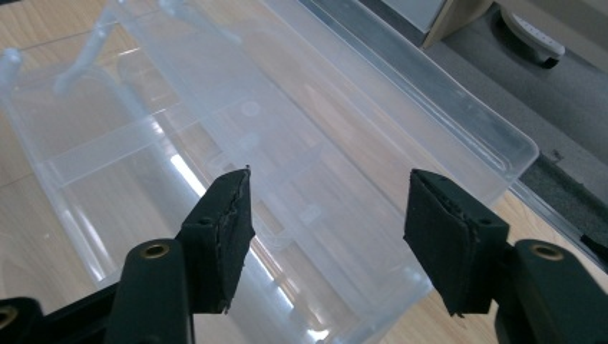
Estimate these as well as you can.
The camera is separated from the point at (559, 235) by 37.8 cm.
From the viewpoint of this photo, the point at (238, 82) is 41.0 cm away.
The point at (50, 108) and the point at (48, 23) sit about 14.9 cm from each other.
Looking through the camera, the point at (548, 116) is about 136.5 cm away.
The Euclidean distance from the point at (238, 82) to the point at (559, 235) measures 44.5 cm.
